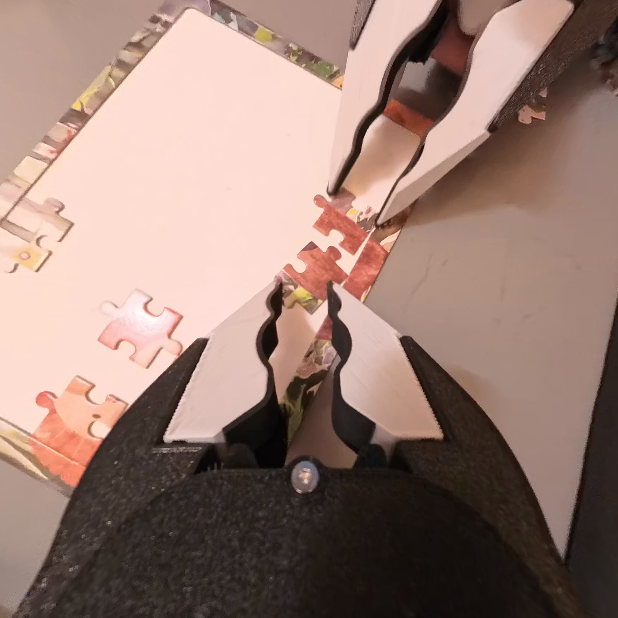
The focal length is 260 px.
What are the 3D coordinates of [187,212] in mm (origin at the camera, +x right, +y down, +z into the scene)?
(-74, -59, 158)

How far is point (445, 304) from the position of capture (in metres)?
0.163

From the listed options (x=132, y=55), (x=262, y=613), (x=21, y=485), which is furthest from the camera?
(x=132, y=55)

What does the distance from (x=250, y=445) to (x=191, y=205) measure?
0.145m

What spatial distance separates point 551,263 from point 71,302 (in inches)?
11.69

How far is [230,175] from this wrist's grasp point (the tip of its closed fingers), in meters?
0.086

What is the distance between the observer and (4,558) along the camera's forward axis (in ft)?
0.405

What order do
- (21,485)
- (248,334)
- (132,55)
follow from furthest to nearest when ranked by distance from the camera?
(132,55) → (21,485) → (248,334)

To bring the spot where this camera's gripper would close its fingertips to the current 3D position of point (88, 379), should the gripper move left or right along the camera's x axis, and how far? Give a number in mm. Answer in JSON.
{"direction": "left", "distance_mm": 118}

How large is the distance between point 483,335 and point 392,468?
0.132 m

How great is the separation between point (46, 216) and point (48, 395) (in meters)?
0.101

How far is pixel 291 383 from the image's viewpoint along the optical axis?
14.8cm

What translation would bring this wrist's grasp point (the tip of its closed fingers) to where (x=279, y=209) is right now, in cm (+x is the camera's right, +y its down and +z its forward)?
(-1.9, -4.8, 1.1)

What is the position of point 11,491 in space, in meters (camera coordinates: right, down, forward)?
(-0.147, 0.090, 0.128)

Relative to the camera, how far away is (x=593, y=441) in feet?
0.503

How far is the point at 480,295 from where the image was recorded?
0.544 feet

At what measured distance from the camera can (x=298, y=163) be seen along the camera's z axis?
16.9 cm

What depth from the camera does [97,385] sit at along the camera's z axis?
5.46 inches

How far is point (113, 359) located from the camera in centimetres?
14.1

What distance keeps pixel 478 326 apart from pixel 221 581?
0.572 ft

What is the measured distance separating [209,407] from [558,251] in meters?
0.231

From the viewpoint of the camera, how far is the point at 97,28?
0.172 metres

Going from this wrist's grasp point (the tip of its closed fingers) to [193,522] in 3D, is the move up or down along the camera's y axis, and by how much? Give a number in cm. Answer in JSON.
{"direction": "down", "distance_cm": 5.2}

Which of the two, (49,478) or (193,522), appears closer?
(193,522)

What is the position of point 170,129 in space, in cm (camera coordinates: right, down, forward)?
(-8.8, -11.4, 16.5)

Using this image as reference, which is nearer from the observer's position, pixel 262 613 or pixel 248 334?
pixel 262 613
